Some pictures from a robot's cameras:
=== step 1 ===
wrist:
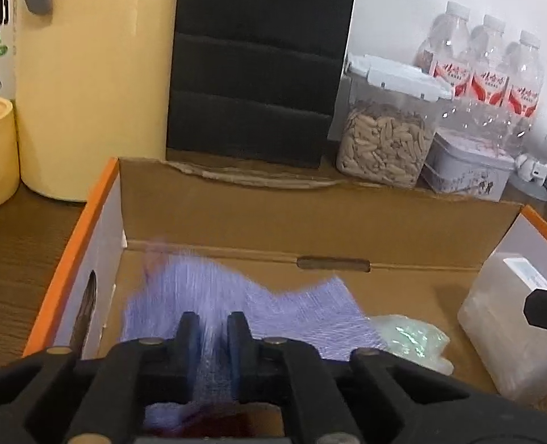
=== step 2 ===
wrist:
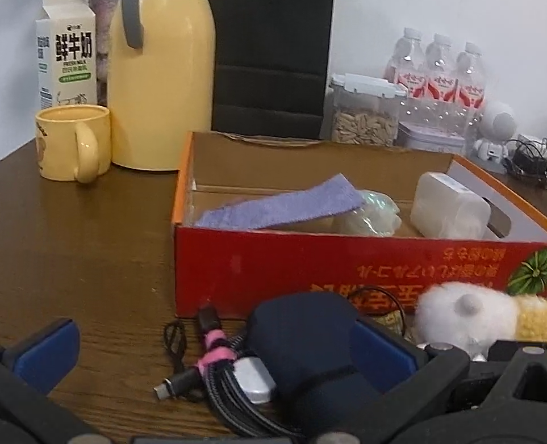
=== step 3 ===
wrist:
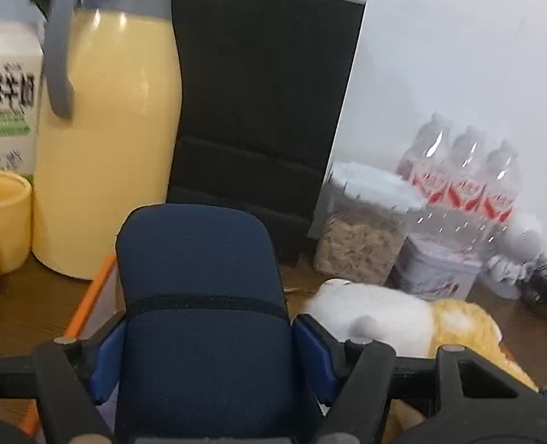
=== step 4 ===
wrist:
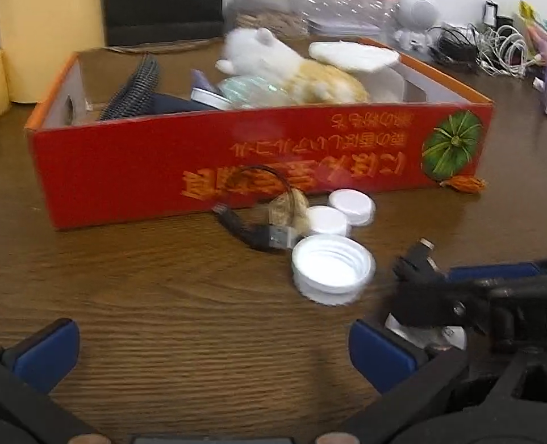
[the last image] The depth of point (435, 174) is 312 millimeters.
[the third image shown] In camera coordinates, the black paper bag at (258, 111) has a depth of 473 millimeters.
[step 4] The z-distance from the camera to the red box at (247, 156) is 254 millimeters.
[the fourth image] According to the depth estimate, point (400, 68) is 403 millimeters from the camera.
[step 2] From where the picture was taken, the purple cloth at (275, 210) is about 359 millimeters away.
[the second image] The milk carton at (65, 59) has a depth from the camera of 520 millimeters.
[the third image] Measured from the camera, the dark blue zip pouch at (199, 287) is 141 millimeters away.
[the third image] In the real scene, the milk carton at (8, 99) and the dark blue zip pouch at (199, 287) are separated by 406 millimeters, point to point.
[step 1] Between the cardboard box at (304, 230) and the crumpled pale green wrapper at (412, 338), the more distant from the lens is the cardboard box.
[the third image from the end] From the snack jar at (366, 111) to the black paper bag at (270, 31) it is 188 millimeters.
